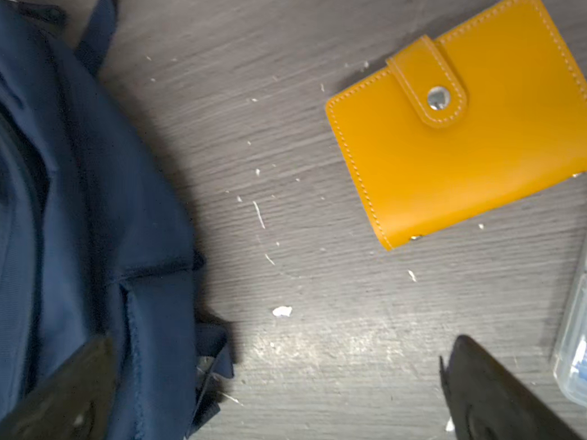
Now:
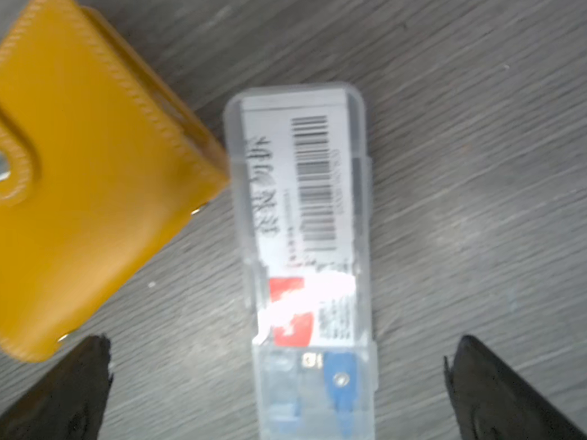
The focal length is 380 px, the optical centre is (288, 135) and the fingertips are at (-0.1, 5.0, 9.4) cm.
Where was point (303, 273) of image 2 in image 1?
out of view
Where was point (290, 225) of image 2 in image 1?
out of view
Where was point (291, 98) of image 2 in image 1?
out of view
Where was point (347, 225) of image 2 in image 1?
out of view
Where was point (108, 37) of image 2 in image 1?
[559, 33]
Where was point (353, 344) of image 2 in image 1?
out of view
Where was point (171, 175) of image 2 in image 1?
[581, 140]
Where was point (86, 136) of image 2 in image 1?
[518, 96]
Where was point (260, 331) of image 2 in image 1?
out of view
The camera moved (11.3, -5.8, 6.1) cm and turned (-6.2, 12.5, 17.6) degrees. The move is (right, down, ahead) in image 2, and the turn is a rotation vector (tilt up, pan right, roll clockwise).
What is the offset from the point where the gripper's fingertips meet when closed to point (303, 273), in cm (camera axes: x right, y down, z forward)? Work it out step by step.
In image 1: out of view, so can't triangulate
Depth ≈ 12.1 cm
Right of the camera ≈ 0.5 cm
Down from the camera ≈ 4.1 cm
From the fingertips = (right, down, depth) - fingertips = (0.5, 4.1, 12.1) - (-0.1, 5.0, 9.4) = (0.6, -0.9, 2.7) cm
Would the fingertips close on that exact spot? no
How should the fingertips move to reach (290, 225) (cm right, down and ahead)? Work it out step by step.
In image 1: out of view, so can't triangulate
Depth ≈ 11.9 cm
Right of the camera = (x - centre x) × depth / focal length = (290 - 288) × 11.9 / 380 = 0.1 cm
Down from the camera = (y - centre y) × depth / focal length = (225 - 135) × 11.9 / 380 = 2.8 cm
From the fingertips = (right, down, depth) - fingertips = (0.1, 2.8, 11.9) - (-0.1, 5.0, 9.4) = (0.2, -2.2, 2.5) cm
Would the fingertips close on that exact spot? no
